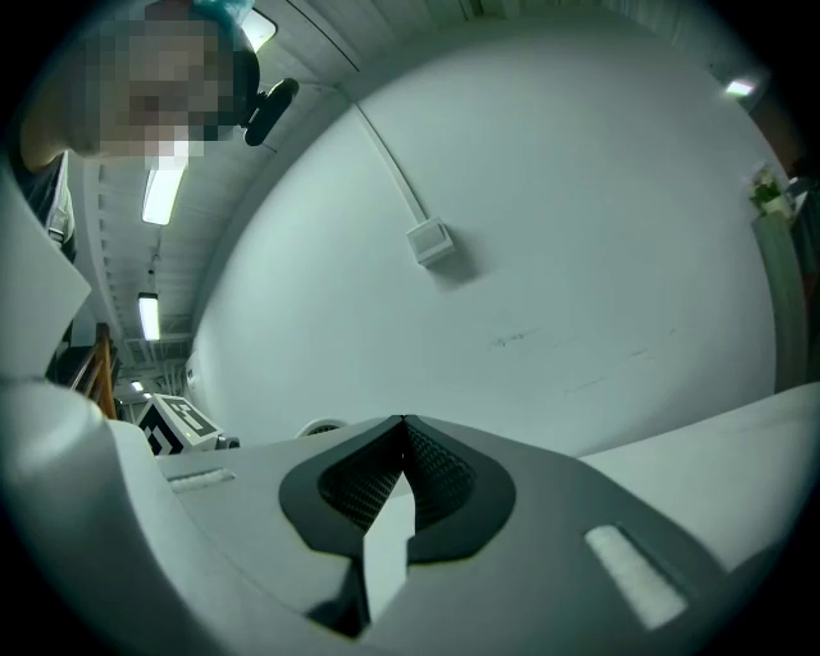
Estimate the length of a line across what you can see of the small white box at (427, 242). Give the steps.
Real size ≈ 8.0 cm
Edge pixels: (413, 250), (447, 233)
Apparent size = √((447 - 413)² + (250 - 233)²) = 38 px
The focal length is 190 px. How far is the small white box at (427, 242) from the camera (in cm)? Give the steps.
Distance = focal length · real size / apparent size = 190 · 8.0 / 38 = 40.0 cm
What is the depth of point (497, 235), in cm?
36.6
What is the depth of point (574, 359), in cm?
31.0
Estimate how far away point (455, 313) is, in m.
0.410
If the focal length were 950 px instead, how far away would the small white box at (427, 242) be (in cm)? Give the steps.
Distance = focal length · real size / apparent size = 950 · 8.0 / 38 = 200.0 cm
